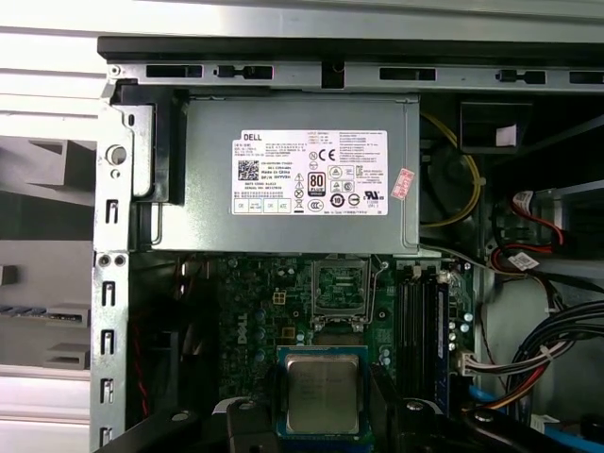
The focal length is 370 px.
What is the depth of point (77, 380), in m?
0.335
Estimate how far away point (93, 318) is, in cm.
16.9
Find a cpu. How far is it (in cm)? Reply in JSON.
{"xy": [323, 391], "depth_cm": 15.2}
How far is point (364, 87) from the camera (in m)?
0.178
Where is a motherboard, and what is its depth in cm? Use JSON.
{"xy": [256, 322], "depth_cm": 32.5}
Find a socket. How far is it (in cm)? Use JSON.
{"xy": [340, 286], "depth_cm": 32.5}
